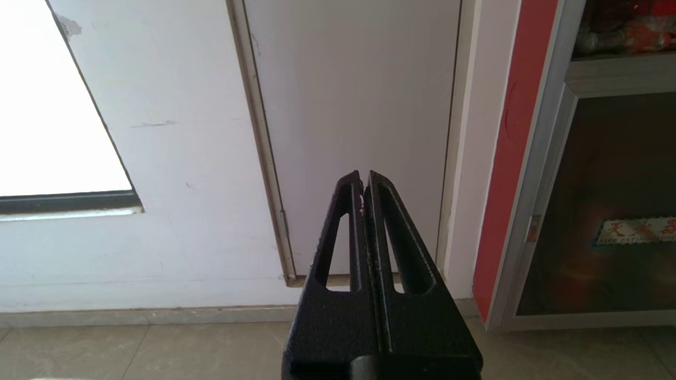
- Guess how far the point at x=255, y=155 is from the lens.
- 1.04 m
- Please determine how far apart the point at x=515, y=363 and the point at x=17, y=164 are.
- 1.78 m
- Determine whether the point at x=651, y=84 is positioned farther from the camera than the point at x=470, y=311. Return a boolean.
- False
